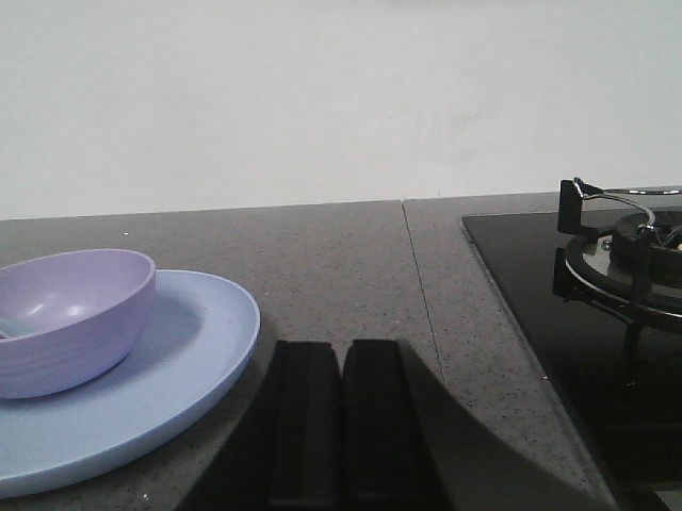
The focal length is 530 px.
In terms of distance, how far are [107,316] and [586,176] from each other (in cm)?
59.4

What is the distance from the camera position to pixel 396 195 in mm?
691

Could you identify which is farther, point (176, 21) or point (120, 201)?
point (120, 201)

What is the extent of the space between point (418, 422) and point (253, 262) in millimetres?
444

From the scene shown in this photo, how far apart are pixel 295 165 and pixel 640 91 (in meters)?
0.43

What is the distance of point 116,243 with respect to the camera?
599 mm

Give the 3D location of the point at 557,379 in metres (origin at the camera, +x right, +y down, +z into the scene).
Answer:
(0.125, 0.082, 0.305)

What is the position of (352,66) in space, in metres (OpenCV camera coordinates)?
(0.014, -0.208, 0.642)

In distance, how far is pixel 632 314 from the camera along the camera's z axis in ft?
1.20

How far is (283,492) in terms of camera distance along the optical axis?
0.230ft

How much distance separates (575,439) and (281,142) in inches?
19.86

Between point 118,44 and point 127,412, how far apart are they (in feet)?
1.66

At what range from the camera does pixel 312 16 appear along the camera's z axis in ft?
2.06

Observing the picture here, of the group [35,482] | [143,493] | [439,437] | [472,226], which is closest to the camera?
[439,437]

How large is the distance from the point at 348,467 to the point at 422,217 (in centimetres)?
54.5

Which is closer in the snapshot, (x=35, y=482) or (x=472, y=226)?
(x=35, y=482)

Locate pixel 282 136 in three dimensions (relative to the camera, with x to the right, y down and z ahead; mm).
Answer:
(-74, -129, 673)

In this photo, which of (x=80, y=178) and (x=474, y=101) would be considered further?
(x=80, y=178)

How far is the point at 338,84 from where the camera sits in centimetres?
65.0

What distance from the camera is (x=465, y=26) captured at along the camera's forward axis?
0.62 meters

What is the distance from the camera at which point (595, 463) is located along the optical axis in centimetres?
25.0

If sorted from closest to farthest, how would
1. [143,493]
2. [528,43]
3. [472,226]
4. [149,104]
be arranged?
[143,493], [472,226], [528,43], [149,104]

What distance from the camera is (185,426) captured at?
0.870 ft
